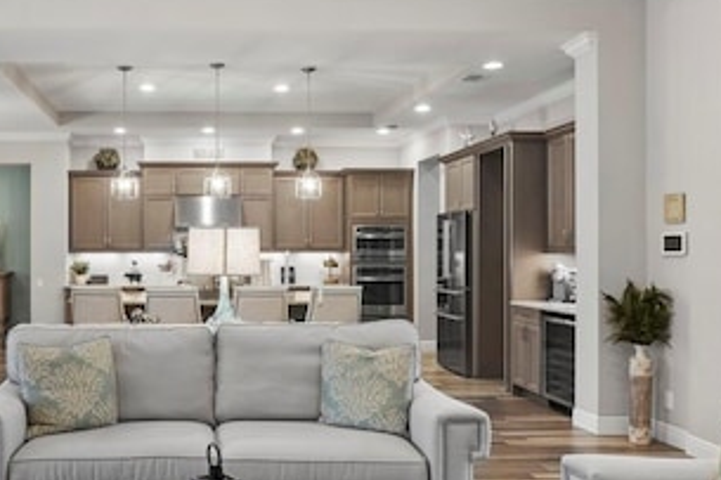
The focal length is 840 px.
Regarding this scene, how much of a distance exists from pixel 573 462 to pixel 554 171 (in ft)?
16.9

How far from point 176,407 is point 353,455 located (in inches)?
35.0

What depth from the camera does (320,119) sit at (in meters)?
10.6

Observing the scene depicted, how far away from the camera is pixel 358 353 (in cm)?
373

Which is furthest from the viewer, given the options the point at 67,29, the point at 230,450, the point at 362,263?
the point at 362,263

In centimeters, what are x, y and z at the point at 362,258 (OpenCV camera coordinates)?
(0, 25, 1121)

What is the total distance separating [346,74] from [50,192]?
4.33 metres

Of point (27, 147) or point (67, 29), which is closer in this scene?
point (67, 29)

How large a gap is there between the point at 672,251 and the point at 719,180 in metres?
0.61

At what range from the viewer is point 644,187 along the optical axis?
19.7 ft

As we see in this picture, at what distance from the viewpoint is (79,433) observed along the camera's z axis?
10.9 feet

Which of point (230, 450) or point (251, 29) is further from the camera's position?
point (251, 29)

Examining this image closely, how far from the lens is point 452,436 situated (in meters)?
3.30

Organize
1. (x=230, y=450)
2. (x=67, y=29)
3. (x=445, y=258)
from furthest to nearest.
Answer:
(x=445, y=258)
(x=67, y=29)
(x=230, y=450)

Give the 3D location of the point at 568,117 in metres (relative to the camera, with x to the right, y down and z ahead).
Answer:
(1.93, -1.17, 8.55)

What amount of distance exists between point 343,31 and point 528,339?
10.7 feet

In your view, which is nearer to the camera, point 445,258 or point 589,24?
point 589,24

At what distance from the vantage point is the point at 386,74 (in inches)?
328

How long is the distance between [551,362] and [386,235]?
4.52m

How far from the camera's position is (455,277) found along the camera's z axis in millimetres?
9020

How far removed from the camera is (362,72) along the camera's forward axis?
8.18 meters

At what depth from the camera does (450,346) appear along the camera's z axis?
9.15 metres

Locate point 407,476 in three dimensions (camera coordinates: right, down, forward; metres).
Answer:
(0.17, 0.90, 3.29)
